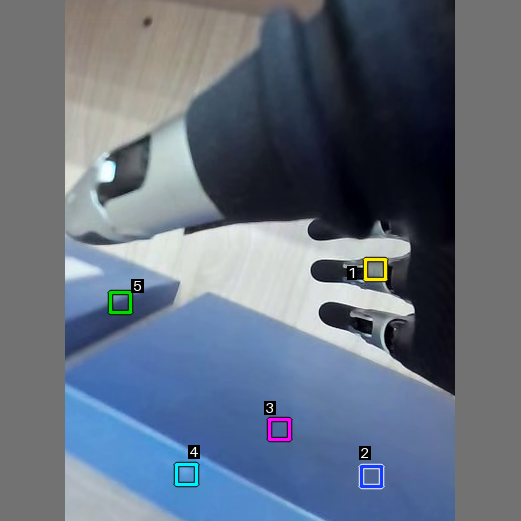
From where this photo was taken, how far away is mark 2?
~159 millimeters.
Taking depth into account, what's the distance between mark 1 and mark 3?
~109 millimeters.
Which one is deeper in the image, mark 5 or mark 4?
Mark 5.
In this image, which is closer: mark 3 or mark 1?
Mark 1.
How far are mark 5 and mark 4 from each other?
~176 millimeters.
